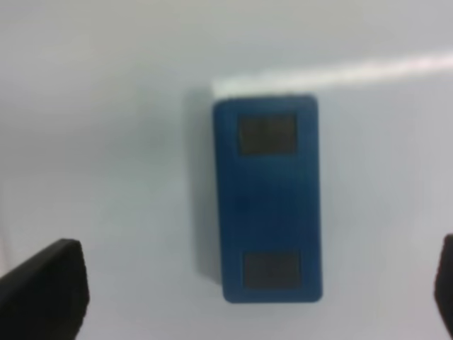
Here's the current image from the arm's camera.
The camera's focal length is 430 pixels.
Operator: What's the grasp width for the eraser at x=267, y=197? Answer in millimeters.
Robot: 49 millimeters
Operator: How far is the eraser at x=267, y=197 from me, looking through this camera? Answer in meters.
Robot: 0.206 meters
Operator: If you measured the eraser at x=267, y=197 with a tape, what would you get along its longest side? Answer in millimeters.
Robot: 101 millimeters
